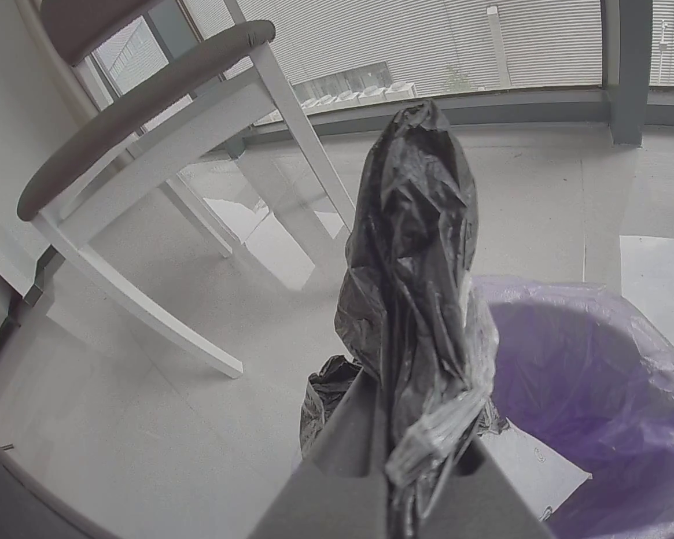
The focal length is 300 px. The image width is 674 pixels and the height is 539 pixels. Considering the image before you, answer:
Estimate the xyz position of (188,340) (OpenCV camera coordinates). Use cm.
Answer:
(-23.5, 11.7, 47.0)

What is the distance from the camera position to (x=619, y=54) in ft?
0.95

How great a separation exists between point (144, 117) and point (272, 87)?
0.13m

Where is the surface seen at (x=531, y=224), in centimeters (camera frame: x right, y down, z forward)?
(33.6, -6.8, 45.0)

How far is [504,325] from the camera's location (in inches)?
7.15

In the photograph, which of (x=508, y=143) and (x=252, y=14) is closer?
(x=508, y=143)

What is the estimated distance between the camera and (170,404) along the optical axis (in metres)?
0.60

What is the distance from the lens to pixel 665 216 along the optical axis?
31.0cm

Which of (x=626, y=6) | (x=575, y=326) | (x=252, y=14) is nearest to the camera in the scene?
(x=575, y=326)

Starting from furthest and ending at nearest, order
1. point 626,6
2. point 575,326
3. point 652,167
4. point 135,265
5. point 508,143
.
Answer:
1. point 135,265
2. point 508,143
3. point 652,167
4. point 626,6
5. point 575,326

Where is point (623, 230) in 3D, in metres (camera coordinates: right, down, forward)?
(0.457, -0.042, 0.349)

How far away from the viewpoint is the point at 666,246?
294mm

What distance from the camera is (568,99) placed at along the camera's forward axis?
49.0 centimetres

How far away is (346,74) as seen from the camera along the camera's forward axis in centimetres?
83.2

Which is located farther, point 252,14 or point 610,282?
point 252,14

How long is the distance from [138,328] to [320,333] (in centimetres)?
61.7

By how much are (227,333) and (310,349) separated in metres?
0.22

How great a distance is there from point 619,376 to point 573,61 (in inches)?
28.06

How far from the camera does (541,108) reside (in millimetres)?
542

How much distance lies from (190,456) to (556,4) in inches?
45.15

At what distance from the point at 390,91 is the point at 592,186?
647mm

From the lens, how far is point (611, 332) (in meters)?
0.13

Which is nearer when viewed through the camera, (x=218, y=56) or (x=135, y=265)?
(x=218, y=56)
